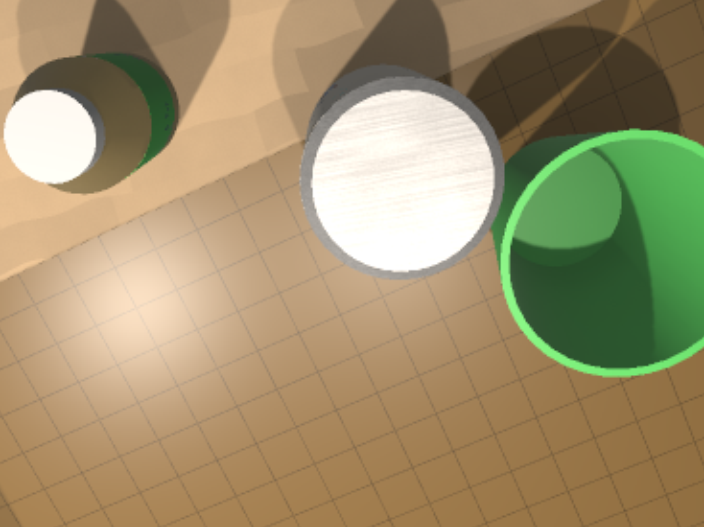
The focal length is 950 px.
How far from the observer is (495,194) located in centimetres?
30.8

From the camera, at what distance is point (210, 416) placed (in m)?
0.452

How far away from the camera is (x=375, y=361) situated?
17.63 inches

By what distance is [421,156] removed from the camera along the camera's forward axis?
0.303 metres

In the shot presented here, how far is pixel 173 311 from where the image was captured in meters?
0.439

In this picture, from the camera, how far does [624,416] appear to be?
18.02 inches

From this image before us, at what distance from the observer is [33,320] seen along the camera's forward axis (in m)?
0.439

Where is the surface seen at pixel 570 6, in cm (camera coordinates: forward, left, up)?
(41.4, -9.2, 10.9)

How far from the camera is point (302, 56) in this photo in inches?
16.35

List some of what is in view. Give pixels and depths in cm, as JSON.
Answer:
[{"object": "cup", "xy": [622, 248], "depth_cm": 41.9}, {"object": "can", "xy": [399, 173], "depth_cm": 30.4}, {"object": "bottle", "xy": [91, 119], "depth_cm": 30.3}]
